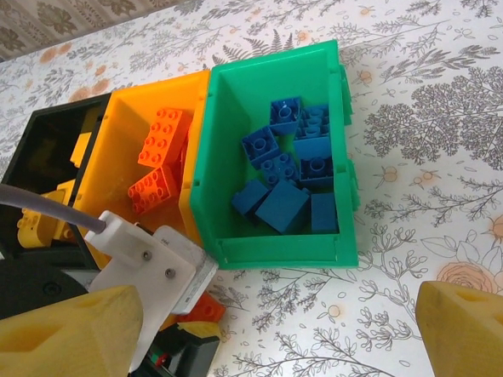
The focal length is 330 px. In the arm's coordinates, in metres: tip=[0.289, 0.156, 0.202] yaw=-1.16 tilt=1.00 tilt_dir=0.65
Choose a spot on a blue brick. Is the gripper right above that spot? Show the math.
Blue brick: at (284, 208)
Where the gripper would land: (365, 336)
Error right in the image ≈ -0.048 m
Error up in the image ≈ 0.095 m
Image right, in the arm's axes = (cos(yaw), sin(yaw)) = (cos(-1.16), sin(-1.16)) = (0.399, -0.917)
Image up, in the arm's axes = (-sin(yaw), cos(yaw)) = (0.917, 0.399)
Move = error right * image right + error up * image up = -0.048 * (0.399, -0.917) + 0.095 * (0.917, 0.399) = (0.068, 0.082) m
Target = tip + move = (0.289, 0.156) + (0.068, 0.082) = (0.357, 0.238) m
Length of the move = sqrt(0.068^2 + 0.082^2) = 0.107 m
Lined up (within 0.02 m)? 0.107 >= 0.02, so no
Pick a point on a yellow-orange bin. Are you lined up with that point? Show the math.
Yellow-orange bin: at (112, 170)
Where the gripper would land: (365, 336)
Error right in the image ≈ -0.217 m
Error up in the image ≈ 0.152 m
Image right, in the arm's axes = (cos(yaw), sin(yaw)) = (cos(-1.16), sin(-1.16)) = (0.399, -0.917)
Image up, in the arm's axes = (-sin(yaw), cos(yaw)) = (0.917, 0.399)
Move = error right * image right + error up * image up = -0.217 * (0.399, -0.917) + 0.152 * (0.917, 0.399) = (0.053, 0.260) m
Target = tip + move = (0.289, 0.156) + (0.053, 0.260) = (0.342, 0.416) m
Length of the move = sqrt(0.053^2 + 0.260^2) = 0.265 m
Lined up (within 0.02 m)? 0.265 >= 0.02, so no
